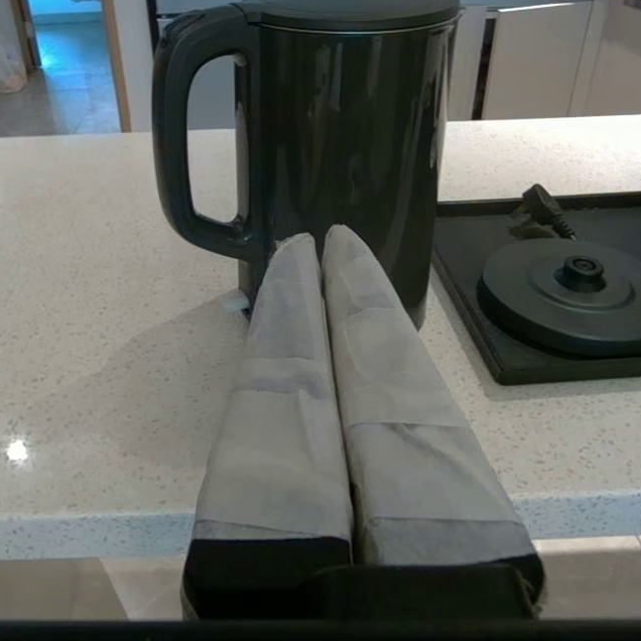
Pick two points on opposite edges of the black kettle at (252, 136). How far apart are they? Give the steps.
Physical span ≈ 17.5 cm
Endpoints: (151, 125), (441, 158)
Span in pixels = √((441 - 151)² + (158 - 125)²) = 292 px
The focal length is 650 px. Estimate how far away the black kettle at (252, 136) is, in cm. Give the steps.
Depth = focal length · physical span / span in pixels = 650 · 17.5 / 292 = 39.0 cm
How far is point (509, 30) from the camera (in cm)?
203.2
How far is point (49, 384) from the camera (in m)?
0.45
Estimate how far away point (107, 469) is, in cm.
38.7
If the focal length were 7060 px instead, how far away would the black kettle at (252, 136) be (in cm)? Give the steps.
Depth = focal length · physical span / span in pixels = 7060 · 17.5 / 292 = 423.1 cm
